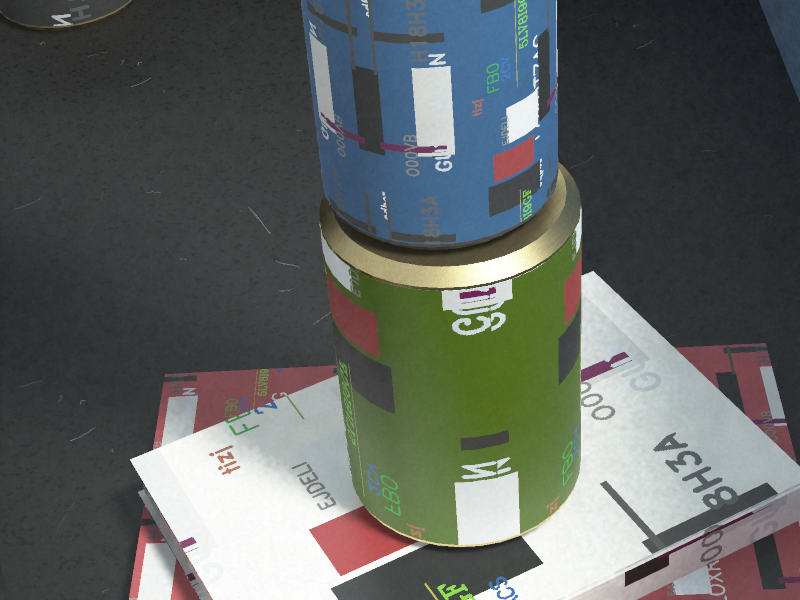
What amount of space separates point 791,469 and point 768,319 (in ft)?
0.35

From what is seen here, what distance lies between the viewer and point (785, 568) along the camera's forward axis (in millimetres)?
518

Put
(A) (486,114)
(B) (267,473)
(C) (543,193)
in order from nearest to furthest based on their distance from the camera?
(A) (486,114) → (C) (543,193) → (B) (267,473)

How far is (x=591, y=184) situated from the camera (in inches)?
27.47

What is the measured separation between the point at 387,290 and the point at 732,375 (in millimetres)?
187

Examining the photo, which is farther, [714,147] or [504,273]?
[714,147]

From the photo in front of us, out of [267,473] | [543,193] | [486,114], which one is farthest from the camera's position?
[267,473]

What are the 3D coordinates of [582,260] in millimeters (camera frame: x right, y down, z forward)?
(72, -16, 659)

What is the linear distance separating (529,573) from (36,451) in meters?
0.20

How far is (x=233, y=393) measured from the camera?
23.54 inches

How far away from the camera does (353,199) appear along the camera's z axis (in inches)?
17.48

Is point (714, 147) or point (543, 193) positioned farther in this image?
point (714, 147)

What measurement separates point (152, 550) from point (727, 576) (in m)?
0.18

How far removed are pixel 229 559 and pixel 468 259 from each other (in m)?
0.14

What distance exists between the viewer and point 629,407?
0.56 meters

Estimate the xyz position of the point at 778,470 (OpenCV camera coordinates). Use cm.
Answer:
(12.0, 5.4, 52.8)

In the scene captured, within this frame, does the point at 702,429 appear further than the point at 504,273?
Yes

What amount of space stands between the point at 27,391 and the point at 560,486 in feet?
0.72

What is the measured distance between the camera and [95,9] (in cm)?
82.2

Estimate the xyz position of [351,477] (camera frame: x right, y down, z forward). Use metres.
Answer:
(-0.015, 0.057, 0.531)

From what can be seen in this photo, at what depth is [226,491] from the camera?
537 mm

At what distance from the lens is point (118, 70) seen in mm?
795

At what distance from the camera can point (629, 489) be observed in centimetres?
52.6
